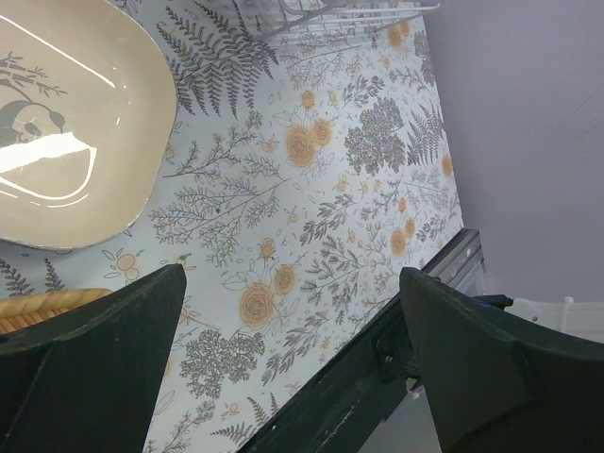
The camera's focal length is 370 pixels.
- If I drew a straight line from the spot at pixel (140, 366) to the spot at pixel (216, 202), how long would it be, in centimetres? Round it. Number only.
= 23
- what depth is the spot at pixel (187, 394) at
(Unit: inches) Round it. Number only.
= 12
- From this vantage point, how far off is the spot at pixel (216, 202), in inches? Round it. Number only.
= 13
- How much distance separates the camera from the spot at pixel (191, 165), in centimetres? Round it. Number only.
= 31
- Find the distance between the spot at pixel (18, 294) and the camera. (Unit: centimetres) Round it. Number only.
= 22
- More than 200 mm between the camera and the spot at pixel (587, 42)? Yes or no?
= yes
